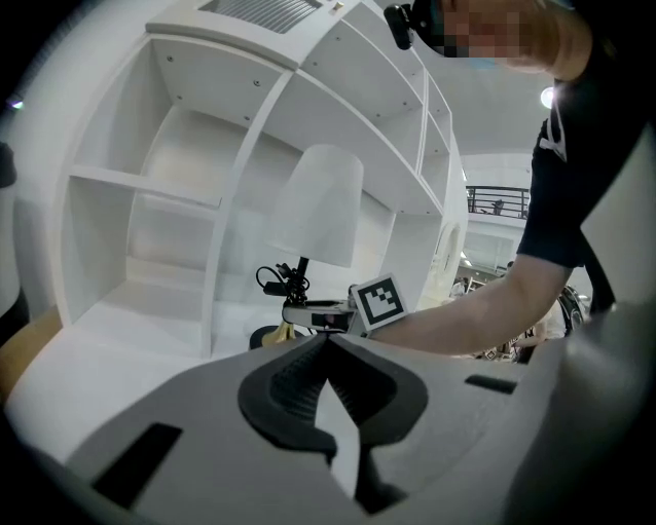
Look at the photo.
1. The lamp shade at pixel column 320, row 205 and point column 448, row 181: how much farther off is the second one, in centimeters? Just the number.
34.5
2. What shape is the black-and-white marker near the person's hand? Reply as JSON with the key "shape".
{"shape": "square"}
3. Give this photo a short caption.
Gripper facing a lamp and white shelves
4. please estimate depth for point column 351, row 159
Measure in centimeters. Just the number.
20.4
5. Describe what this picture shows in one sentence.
A wide-angle view over a gripper shows a white shelving unit with a lamp in it, while a person in a dark short-sleeved top reaches in from the right with a device bearing a black-and-white square marker.
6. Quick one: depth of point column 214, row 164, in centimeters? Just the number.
30.6
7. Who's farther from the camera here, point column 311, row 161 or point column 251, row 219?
point column 251, row 219
